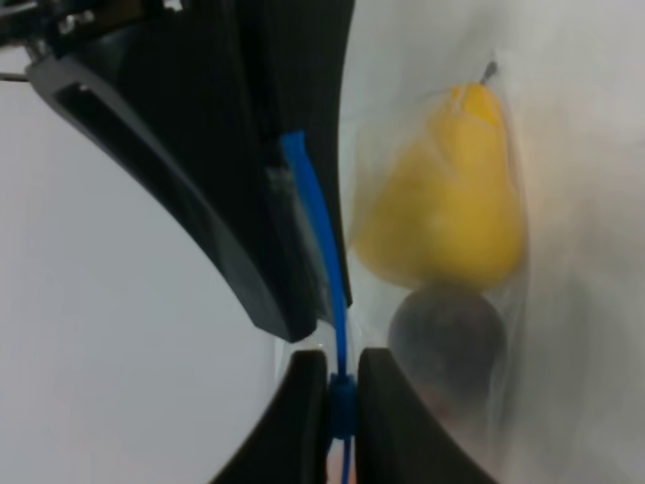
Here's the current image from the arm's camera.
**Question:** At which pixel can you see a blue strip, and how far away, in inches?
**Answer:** (326, 251), 5.1 inches

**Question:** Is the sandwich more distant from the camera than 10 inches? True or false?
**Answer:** Not in the image.

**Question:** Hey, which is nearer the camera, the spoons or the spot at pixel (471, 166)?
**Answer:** Spoons not found.

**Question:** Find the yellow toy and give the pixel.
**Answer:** (443, 201)

